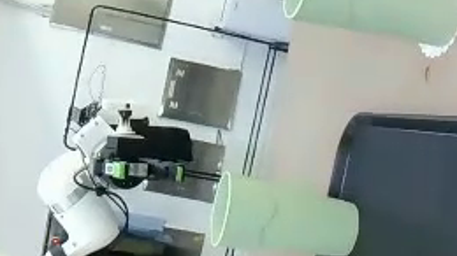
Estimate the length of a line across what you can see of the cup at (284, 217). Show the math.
Real size ≈ 7.3 cm
Edges: (282, 248), (288, 183)
Apparent size = √((288 − 282)² + (248 − 183)²) = 65 px
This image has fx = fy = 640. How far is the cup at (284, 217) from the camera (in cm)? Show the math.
Depth = focal length × real size / apparent size = 640 × 7.3 / 65 = 71.9 cm
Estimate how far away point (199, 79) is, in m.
4.310
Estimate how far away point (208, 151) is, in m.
4.333
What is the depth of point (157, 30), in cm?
426.0
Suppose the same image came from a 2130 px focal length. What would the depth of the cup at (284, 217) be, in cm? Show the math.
Depth = focal length × real size / apparent size = 2130 × 7.3 / 65 = 239.2 cm
